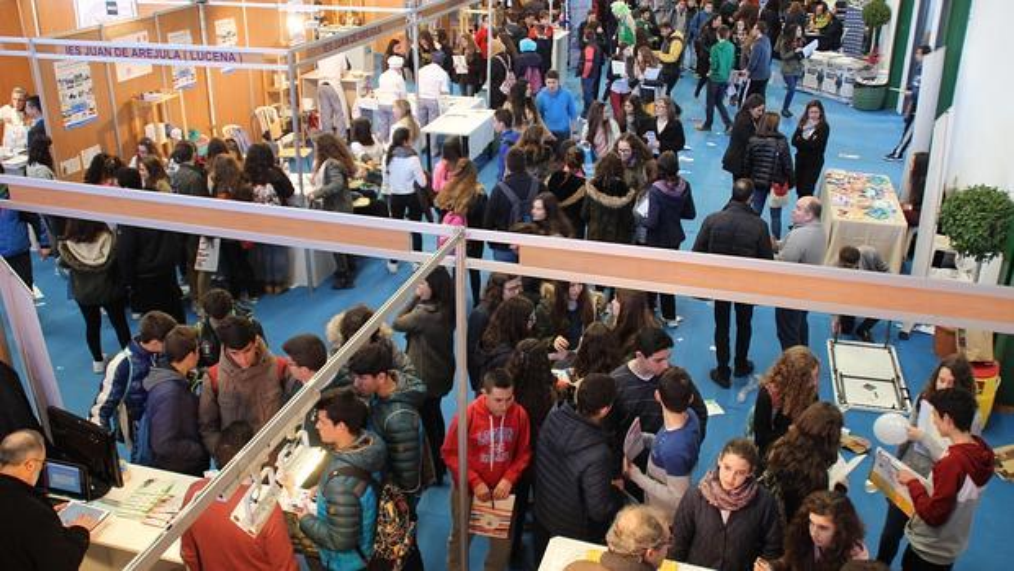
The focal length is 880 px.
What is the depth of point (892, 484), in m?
3.663
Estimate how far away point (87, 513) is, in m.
3.472
